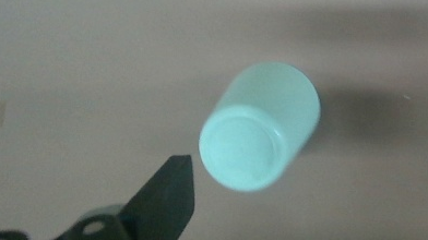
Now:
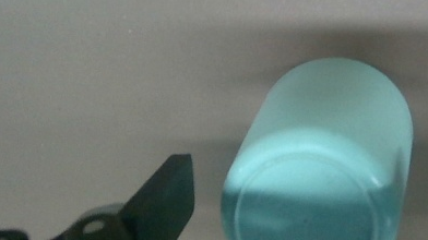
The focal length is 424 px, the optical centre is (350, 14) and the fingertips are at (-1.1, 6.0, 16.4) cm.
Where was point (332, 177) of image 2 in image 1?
[254, 129]
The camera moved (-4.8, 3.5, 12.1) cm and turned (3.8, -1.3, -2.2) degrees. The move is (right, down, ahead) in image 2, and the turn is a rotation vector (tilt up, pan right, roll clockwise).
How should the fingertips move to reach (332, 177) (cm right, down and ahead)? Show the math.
In image 1: (254, 129)
Lens distortion: small
Without the rotation = (254, 129) rotated by (-3.8, 1.3, 2.2) degrees = (257, 155)
Shift in x = 257 - 332 = -75 px
Pixels from centre = 257 - 350 = -93 px
Depth = (focal length · move right - pixels from centre · move ahead) / shift = (424 · (-4.8) - (-93) · 12.1) / (-75) = (-2035.2 - (-1125.3)) / (-75) = -909.9 / (-75) = 12.1 cm
Right of the camera = (x - centre x) · depth / focal length = (332 - 350) · 12.1 / 424 = -0.5 cm
Down from the camera = (y - centre y) · depth / focal length = (177 - 14) · 12.1 / 424 = 4.7 cm
From the fingertips = (right, down, depth) - fingertips = (-0.5, 4.7, 12.1) - (-1.1, 6.0, 16.4) = (0.6, -1.3, -4.3) cm
Would the fingertips close on that exact spot? maybe
